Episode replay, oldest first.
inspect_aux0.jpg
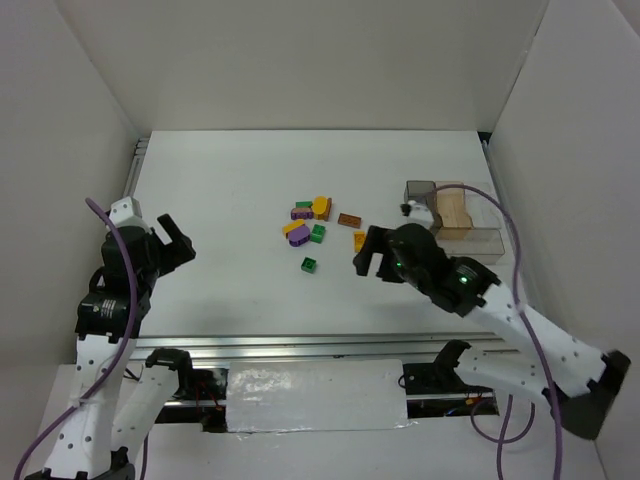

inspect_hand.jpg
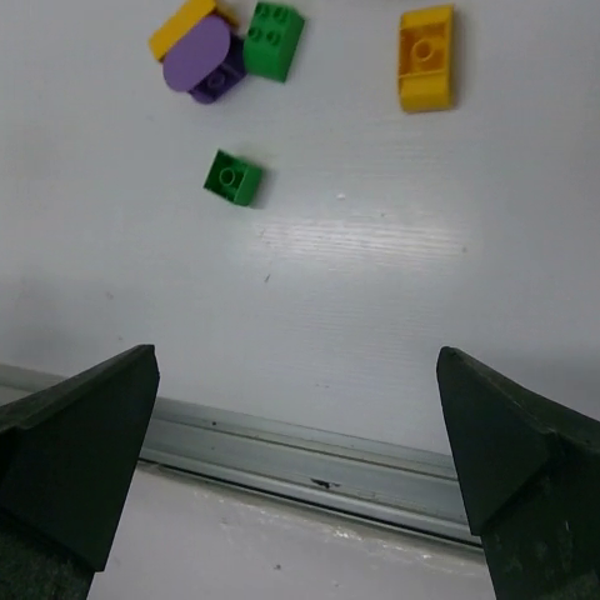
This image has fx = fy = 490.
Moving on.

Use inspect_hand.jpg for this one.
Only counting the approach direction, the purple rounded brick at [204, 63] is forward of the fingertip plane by 275 millimeters.
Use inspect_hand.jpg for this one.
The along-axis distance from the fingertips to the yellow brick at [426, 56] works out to 234 millimeters.
